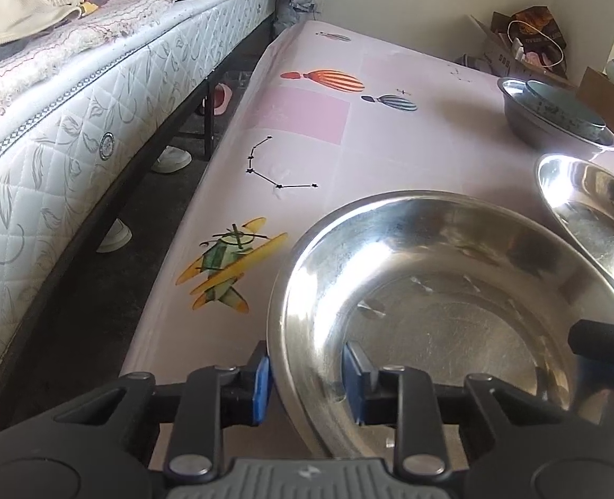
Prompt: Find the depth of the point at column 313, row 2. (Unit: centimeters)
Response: 164.1 centimeters.

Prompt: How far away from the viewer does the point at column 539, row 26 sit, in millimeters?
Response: 1355 millimeters.

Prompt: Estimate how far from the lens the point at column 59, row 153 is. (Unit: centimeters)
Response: 41.9 centimeters.

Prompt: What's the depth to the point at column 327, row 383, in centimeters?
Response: 14.6 centimeters.

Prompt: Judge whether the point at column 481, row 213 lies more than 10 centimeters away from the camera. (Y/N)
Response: Y.

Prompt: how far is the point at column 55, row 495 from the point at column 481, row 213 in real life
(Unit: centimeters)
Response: 22.4 centimeters.

